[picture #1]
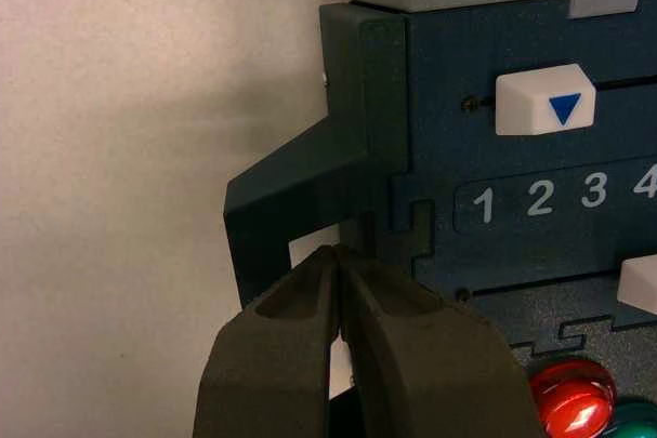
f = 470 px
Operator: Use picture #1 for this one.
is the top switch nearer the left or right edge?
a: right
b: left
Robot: a
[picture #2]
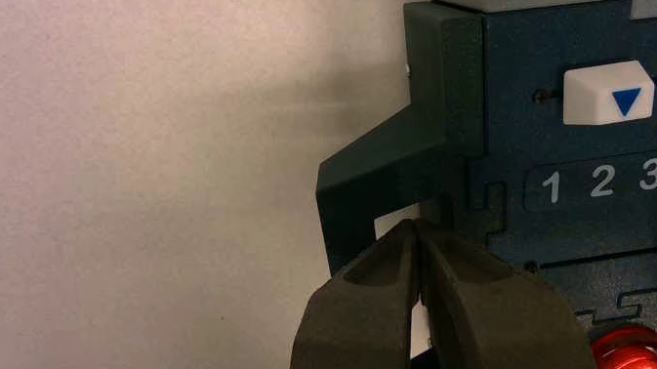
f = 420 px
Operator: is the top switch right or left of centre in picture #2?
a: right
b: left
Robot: a
